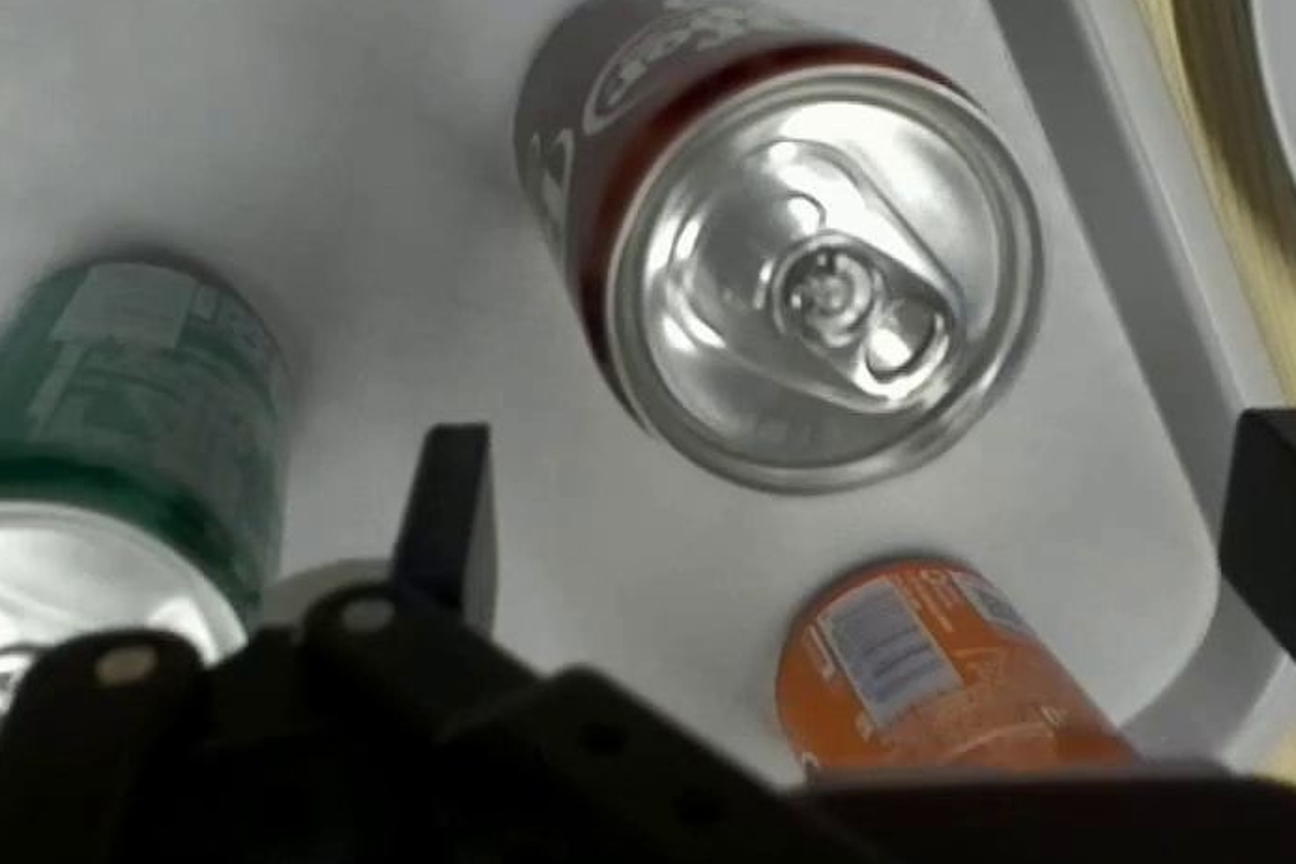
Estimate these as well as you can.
(1) The orange can at (921, 681) stays put while the lid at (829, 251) is moved to it. Is that move closer to the camera or farther from the camera?
Solution: farther
(2) If the robot picked up the green Sprite can at (64, 513), which horizontal direction would it need to carry it to reach the orange can at (921, 681)?
Solution: right
(3) if the fingers only open to 7 cm, is the lid too wide for them?
Solution: no
